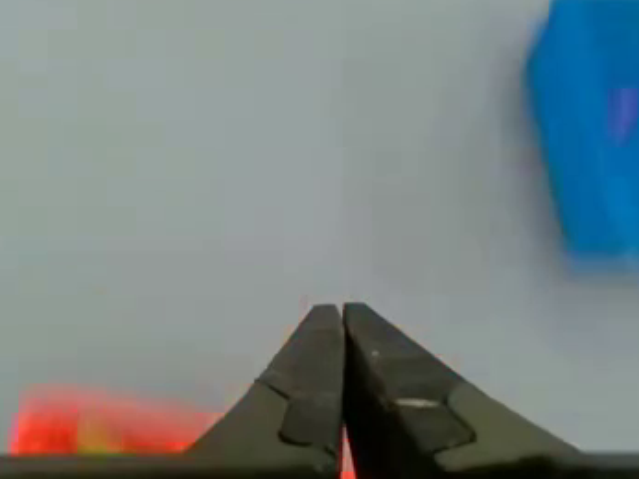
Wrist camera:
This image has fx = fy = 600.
How far does pixel [621, 140] lie from the point of view of this shot, in meters?
~0.352 meters
Is pixel [378, 347] further away from the camera than pixel [277, 91]?
nope
Report the depth value at pixel [225, 408]. In meters, please.
~0.264 meters
Judging from the image, how far is pixel [225, 408] from pixel [378, 347], in meters?
~0.192 meters
Report the point-to-point distance between pixel [290, 268] and pixel [126, 358]. In meters, please.
~0.086 meters
Tell me the distance from the viewpoint to pixel [290, 268]. In meters, please.
~0.288 meters
I'd like to know the distance between pixel [168, 85] and pixel [621, 140]. In meters, please.
~0.256 meters
